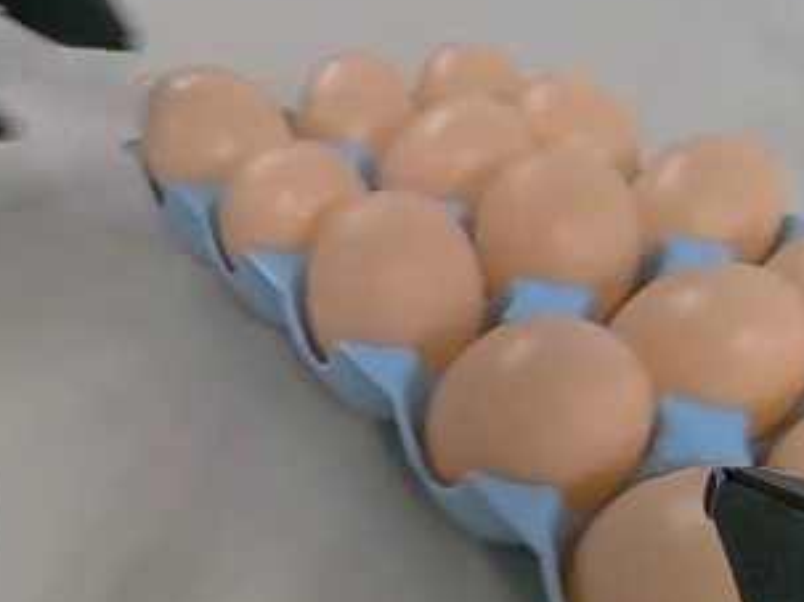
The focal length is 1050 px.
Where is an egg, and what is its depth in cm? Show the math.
Pixel: (545, 404)
Opposite edges: (436, 384), (651, 431)
Size in pixels = sqrt((651 - 436)^2 + (431 - 384)^2) = 220 px
Real size: about 4.4 cm
Distance = focal length * real size / size in pixels = 1050 * 4.4 / 220 = 21.0 cm
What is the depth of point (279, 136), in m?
0.302
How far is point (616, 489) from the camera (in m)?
0.209
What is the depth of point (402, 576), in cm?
23.0
